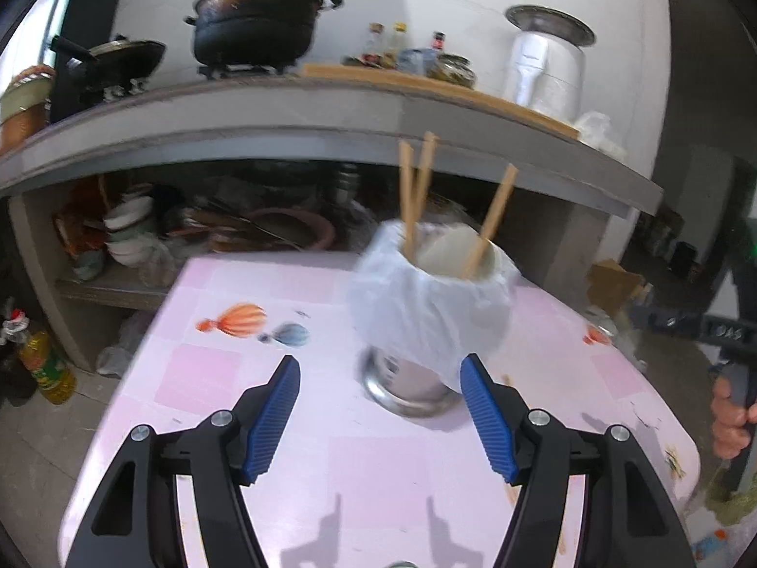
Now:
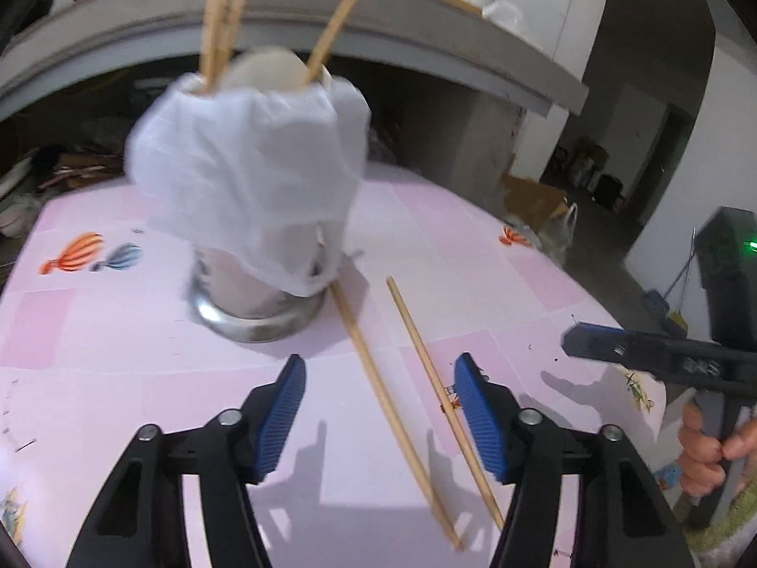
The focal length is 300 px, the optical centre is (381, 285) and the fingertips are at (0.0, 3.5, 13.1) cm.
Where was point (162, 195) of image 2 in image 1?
[387, 328]
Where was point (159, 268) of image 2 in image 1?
[330, 351]
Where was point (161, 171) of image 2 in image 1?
[393, 315]
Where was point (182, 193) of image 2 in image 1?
[406, 331]
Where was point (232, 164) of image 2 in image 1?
[450, 323]
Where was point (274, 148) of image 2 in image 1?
[479, 319]
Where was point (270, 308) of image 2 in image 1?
[431, 397]
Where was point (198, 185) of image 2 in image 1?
[423, 331]
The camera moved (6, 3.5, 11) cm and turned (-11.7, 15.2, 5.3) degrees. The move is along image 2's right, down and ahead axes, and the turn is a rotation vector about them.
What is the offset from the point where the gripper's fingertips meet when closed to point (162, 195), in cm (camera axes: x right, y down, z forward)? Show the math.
Same point in image 1: (387, 328)
Lens distortion: too large to triangulate
Depth ~ 12.5 cm
Right of the camera ~ -11.9 cm
Down from the camera ~ -4.9 cm
From the fingertips = (right, down, depth) - fingertips = (-11.9, -4.9, 12.5) - (0.0, 3.5, 13.1) = (-11.9, -8.4, -0.6) cm
Is that point where the fingertips would close? no
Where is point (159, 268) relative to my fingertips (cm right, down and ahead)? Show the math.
Same point in image 1: (330, 351)
Lens distortion: too large to triangulate
Depth ~ 22.4 cm
Right of the camera ~ -20.8 cm
Down from the camera ~ -1.6 cm
From the fingertips = (right, down, depth) - fingertips = (-20.8, -1.6, 22.4) - (0.0, 3.5, 13.1) = (-20.8, -5.1, 9.3) cm
Is that point where the fingertips would close? no
